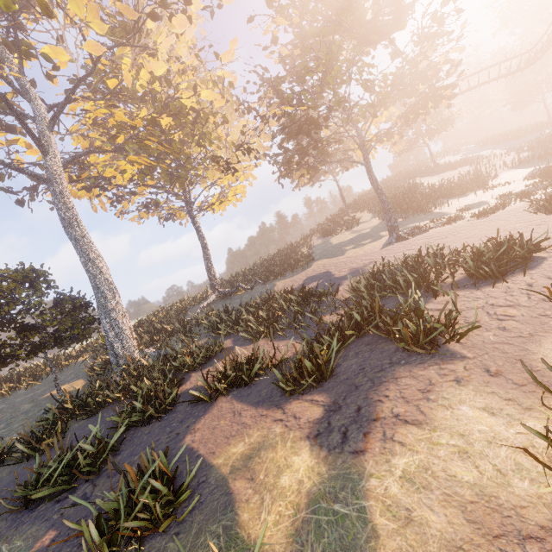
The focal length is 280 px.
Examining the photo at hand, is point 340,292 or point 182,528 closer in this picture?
point 182,528

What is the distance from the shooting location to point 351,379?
6891 millimetres

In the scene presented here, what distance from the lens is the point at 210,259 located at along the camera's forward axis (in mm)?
24094

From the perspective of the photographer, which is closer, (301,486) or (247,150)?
(301,486)

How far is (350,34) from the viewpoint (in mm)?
18359

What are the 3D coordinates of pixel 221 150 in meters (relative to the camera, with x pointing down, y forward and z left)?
(-9.56, 21.02, 4.17)

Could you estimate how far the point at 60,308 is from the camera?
45.4ft

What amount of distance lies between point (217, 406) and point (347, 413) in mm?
3973

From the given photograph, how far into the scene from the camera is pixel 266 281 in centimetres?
2330

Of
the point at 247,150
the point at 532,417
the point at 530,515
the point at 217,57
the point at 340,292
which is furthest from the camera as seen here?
the point at 247,150

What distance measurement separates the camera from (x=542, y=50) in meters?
29.0

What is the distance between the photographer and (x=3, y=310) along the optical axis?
11.6 m

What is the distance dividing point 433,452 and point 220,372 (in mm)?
6471

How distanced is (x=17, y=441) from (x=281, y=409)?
9.36 metres

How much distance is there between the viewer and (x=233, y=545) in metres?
4.02

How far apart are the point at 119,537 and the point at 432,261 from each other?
1275cm

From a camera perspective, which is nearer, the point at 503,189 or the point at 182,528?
the point at 182,528

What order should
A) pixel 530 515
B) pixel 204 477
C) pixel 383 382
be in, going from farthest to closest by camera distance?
pixel 383 382 > pixel 204 477 > pixel 530 515

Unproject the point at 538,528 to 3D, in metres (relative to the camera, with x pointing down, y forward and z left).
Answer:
(2.87, 3.14, -2.99)

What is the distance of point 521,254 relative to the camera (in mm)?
9602

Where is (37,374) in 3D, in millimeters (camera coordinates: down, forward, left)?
(6564, 18344, 15850)

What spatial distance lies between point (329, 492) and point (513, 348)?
200 inches

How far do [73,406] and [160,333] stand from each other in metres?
7.64
